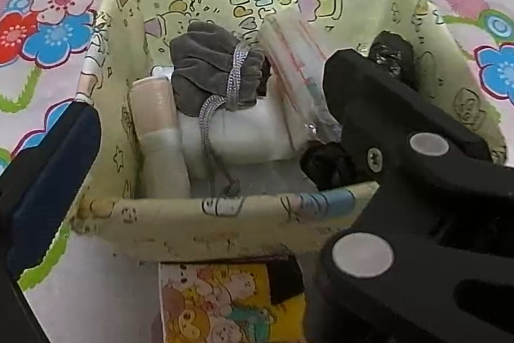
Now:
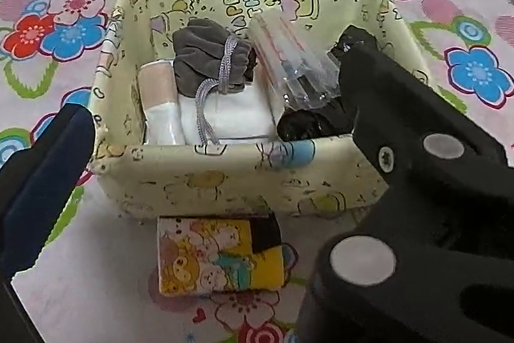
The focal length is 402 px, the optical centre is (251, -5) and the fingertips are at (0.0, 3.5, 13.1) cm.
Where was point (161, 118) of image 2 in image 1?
[158, 147]
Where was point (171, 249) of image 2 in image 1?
[176, 301]
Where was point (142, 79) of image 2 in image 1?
[135, 98]
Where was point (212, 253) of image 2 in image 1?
[224, 305]
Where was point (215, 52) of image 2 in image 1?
[221, 63]
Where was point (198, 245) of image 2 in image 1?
[207, 296]
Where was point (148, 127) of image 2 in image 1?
[144, 156]
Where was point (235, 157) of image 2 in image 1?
[254, 213]
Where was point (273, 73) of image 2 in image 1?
[292, 89]
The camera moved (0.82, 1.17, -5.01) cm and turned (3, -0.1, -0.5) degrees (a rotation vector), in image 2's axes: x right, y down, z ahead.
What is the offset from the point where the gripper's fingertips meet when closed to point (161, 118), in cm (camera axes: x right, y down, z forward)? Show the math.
In image 1: (158, 147)
Lens distortion: large, but it has little effect on this depth
Without the rotation = (158, 147) rotated by (-3, 0.1, 0.5) degrees = (155, 171)
Disparity in y = 171 − 118 = 53 px
Pixels from centre = 171 − (-5) = 176 px
Depth = (focal length × move down − pixels from centre × move ahead) / disparity = (402 × 1.17 − 176 × (-5.01)) / 53 = (470.34 − (-881.76)) / 53 = 1352.1 / 53 = 25.5 cm
Right of the camera ≈ -6.1 cm
Down from the camera ≈ 8.2 cm
Offset = (right, down, depth) − fingertips = (-6.1, 8.2, 25.5) − (0.0, 3.5, 13.1) = (-6.1, 4.7, 12.4) cm
Between the fingers? no
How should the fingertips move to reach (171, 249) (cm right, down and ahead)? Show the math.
In image 1: (176, 301)
Lens distortion: too large to triangulate
Depth by eye ≈ 19.8 cm
Right of the camera ≈ -4.7 cm
Down from the camera ≈ 14.9 cm
Offset = (right, down, depth) − fingertips = (-4.7, 14.9, 19.8) − (0.0, 3.5, 13.1) = (-4.7, 11.4, 6.7) cm
Between the fingers? no
